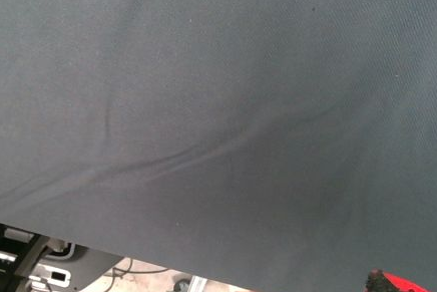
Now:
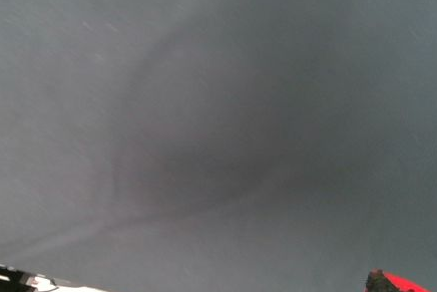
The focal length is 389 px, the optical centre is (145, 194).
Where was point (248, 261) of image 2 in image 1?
[238, 212]
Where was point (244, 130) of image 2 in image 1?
[231, 70]
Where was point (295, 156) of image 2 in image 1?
[281, 96]
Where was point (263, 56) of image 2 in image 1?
out of view
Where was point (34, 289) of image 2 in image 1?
[28, 280]
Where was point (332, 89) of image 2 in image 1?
[314, 25]
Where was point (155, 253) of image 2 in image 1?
[147, 204]
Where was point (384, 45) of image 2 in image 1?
out of view
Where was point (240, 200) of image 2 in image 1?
[229, 144]
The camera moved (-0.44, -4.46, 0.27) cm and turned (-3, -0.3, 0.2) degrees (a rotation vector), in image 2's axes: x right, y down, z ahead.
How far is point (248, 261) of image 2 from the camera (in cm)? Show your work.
Same point in image 1: (238, 212)
Lens distortion: small
With the camera's turn undone = (238, 212) rotated by (3, 0.3, -0.2) degrees = (240, 191)
Disparity in y = 191 - 261 = -70 px
Pixels from centre = 191 - 194 = -3 px
Depth = (focal length * move down - pixels from centre * move ahead) / disparity = (389 * (-4.46) - (-3) * 0.27) / (-70) = (-1734.94 - (-0.81)) / (-70) = -1734.13 / (-70) = 24.8 cm
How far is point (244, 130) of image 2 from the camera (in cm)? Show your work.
Same point in image 1: (231, 70)
Lens distortion: small
With the camera's turn undone = (231, 70) rotated by (3, 0.3, -0.2) degrees = (234, 47)
Disparity in y = 47 - 130 = -83 px
Pixels from centre = 47 - 194 = -147 px
Depth = (focal length * move down - pixels from centre * move ahead) / disparity = (389 * (-4.46) - (-147) * 0.27) / (-83) = (-1734.94 - (-39.69)) / (-83) = -1695.25 / (-83) = 20.4 cm
